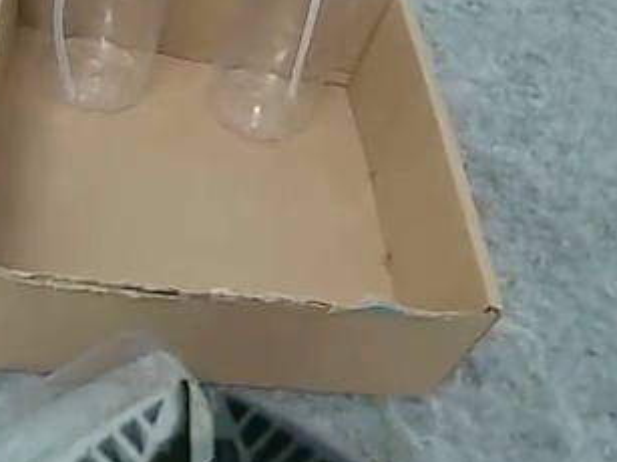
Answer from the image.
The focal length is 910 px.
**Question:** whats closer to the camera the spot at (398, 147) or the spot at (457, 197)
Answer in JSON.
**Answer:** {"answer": "spot at (457, 197)"}

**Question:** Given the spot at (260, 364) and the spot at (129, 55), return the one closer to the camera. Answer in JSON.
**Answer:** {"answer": "spot at (260, 364)"}

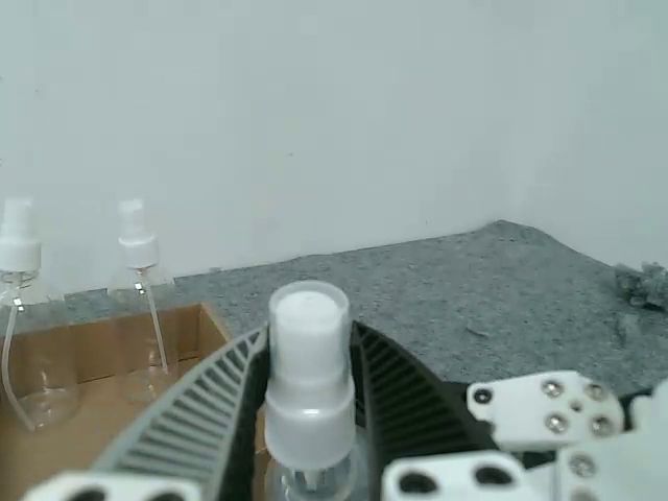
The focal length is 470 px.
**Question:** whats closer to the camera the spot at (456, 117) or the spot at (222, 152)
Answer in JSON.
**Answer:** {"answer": "spot at (222, 152)"}

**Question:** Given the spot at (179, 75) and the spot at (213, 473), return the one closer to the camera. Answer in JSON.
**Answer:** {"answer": "spot at (213, 473)"}

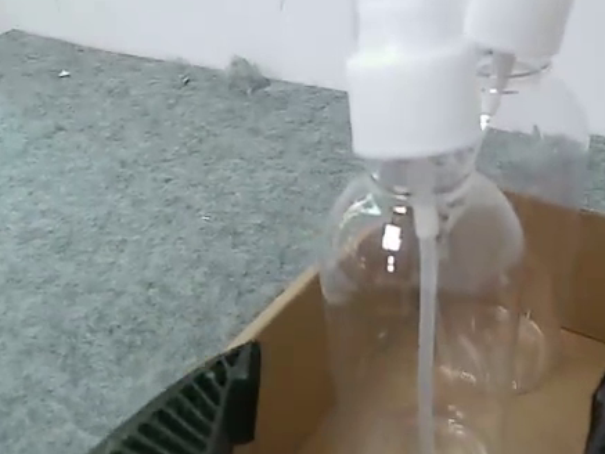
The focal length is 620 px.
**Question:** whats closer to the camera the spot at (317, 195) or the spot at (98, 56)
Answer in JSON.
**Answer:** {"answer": "spot at (317, 195)"}

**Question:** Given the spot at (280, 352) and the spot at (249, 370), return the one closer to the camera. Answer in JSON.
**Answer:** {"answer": "spot at (249, 370)"}

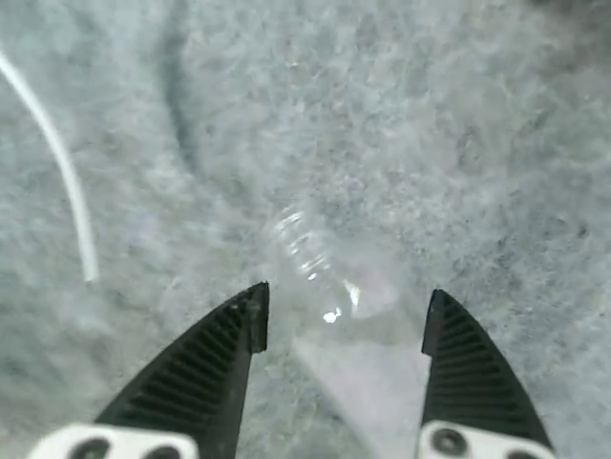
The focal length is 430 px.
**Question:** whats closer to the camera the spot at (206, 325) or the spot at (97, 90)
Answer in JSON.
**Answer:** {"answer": "spot at (206, 325)"}

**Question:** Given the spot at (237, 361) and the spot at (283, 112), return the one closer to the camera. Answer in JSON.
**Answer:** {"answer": "spot at (237, 361)"}

